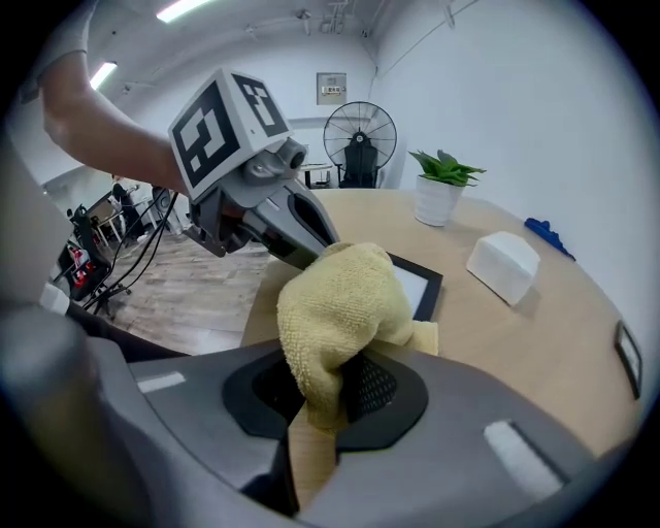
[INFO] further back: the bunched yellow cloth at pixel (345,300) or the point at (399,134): the point at (399,134)
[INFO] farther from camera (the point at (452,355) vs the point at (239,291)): the point at (239,291)
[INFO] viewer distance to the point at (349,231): 29.0 centimeters
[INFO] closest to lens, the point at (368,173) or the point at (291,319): the point at (291,319)
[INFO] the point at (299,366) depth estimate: 6.2 centimeters
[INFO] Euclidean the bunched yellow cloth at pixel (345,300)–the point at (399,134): 217.5 centimeters
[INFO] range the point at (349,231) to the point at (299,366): 25.3 centimeters
